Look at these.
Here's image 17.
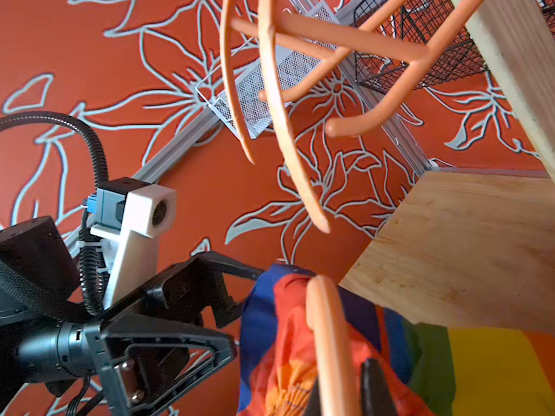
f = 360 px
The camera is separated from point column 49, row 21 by 26.1 inches.
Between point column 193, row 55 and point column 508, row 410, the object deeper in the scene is point column 193, row 55.
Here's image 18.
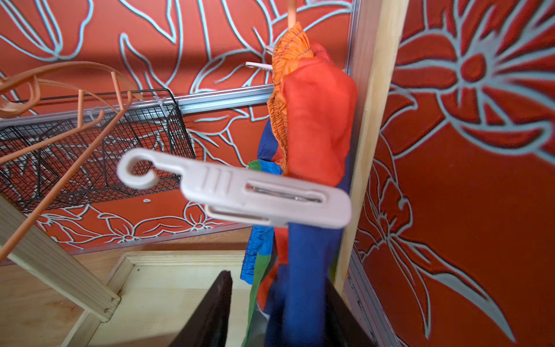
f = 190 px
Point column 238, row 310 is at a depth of 17.6 inches.
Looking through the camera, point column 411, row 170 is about 12.7 inches away.
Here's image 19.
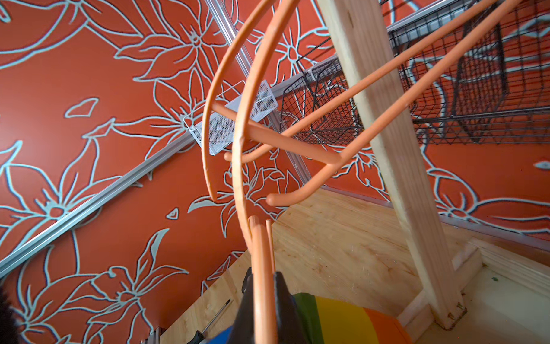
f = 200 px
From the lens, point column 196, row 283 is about 28.5 inches away.
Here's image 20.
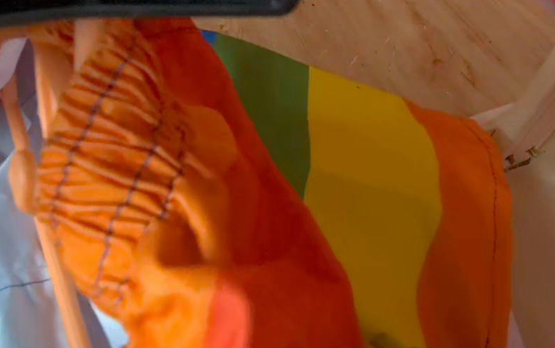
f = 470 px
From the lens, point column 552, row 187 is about 16.0 inches away.
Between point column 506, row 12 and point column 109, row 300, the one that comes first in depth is point column 109, row 300.
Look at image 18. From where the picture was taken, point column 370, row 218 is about 18.7 inches away.
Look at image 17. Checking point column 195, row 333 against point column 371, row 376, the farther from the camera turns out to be point column 195, row 333.
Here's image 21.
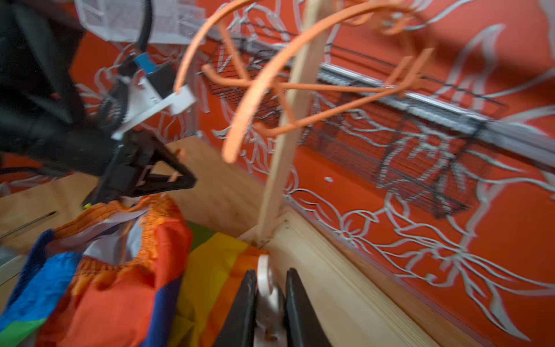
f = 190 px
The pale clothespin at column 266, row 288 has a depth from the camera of 3.0 inches.
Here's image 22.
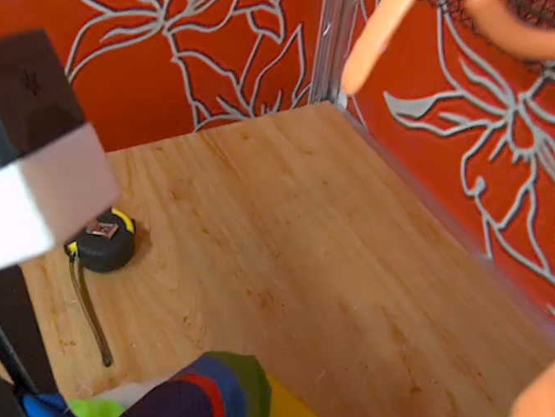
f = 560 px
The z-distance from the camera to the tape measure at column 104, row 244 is 23.0 inches.
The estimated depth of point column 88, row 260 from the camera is 22.9 inches.
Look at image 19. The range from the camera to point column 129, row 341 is 25.1 inches.
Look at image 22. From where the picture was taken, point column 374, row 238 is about 26.5 inches away.
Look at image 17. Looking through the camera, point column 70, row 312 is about 11.3 inches away.
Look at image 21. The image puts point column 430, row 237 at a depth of 18.4 inches.
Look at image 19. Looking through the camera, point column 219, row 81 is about 5.8 inches away.
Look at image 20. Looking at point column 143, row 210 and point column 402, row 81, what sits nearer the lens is point column 143, row 210.
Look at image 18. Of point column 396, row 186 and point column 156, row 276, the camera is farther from point column 156, row 276.
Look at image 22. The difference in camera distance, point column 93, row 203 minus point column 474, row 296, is -19.3 inches.
